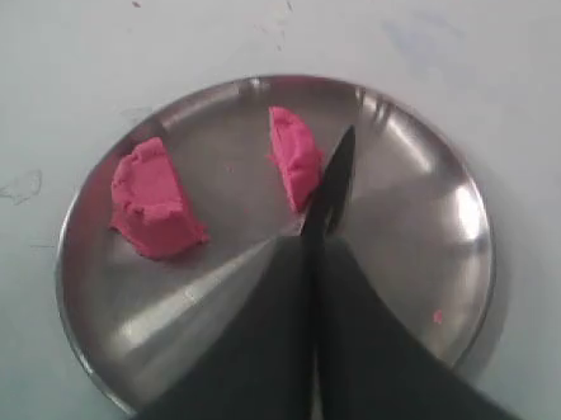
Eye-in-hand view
From the image, the width of the pink dough at pixel (154, 215) is estimated at 47 mm.
